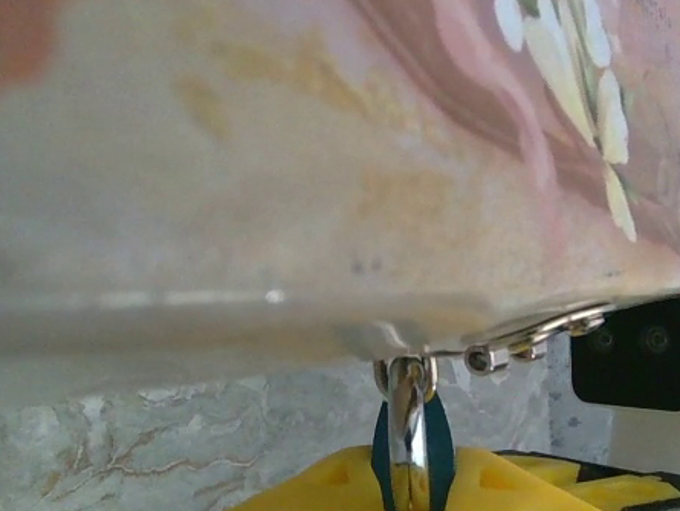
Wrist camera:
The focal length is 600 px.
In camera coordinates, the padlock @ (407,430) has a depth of 8 cm.
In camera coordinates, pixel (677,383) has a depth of 14 cm.
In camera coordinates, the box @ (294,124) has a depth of 5 cm.
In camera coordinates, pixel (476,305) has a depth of 6 cm.
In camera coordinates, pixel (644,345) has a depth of 15 cm.
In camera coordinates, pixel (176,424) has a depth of 18 cm.
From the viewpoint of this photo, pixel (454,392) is 37 cm away.
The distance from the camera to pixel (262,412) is 21 cm.
